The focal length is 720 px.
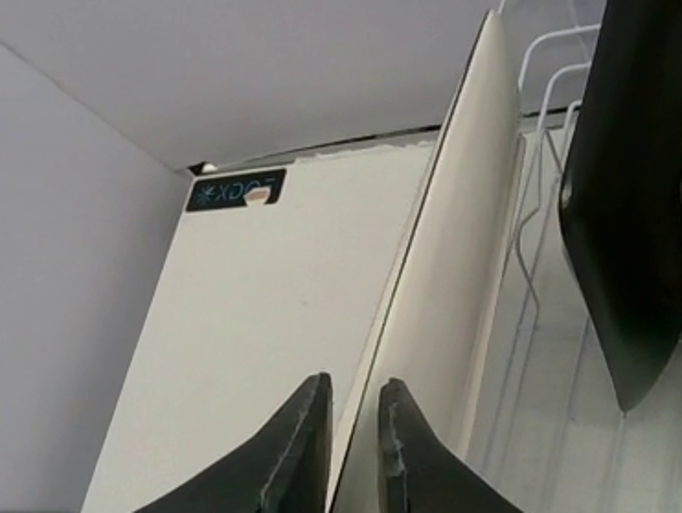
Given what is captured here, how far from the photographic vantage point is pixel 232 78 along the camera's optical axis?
0.581 meters

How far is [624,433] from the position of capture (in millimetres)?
373

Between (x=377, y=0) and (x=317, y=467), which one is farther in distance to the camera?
(x=377, y=0)

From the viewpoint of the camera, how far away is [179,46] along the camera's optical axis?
22.04 inches

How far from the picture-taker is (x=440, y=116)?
0.573 metres

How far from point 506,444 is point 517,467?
0.62 inches

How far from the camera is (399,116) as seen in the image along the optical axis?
583 millimetres

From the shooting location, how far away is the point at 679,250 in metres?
0.280

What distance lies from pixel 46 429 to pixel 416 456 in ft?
1.897

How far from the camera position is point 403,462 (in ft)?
0.318

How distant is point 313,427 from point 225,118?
548 millimetres

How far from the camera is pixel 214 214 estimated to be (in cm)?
65.2

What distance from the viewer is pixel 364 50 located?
0.524m

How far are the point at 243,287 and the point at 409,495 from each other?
0.511 m

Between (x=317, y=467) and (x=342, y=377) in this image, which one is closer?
(x=317, y=467)

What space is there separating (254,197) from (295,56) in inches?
5.39

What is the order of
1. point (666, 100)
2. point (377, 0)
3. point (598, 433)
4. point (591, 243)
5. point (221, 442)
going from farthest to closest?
point (221, 442) → point (377, 0) → point (598, 433) → point (666, 100) → point (591, 243)

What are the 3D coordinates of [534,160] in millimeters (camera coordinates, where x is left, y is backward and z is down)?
(-130, -483, -64)

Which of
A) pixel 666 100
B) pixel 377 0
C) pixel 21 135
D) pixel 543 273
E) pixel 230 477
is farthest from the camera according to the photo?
pixel 21 135

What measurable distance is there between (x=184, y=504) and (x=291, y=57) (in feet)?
1.633

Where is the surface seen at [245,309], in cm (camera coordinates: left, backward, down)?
(7.5, -57.5, 4.3)

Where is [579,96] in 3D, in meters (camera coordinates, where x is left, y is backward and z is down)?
(-0.164, -0.493, -0.109)
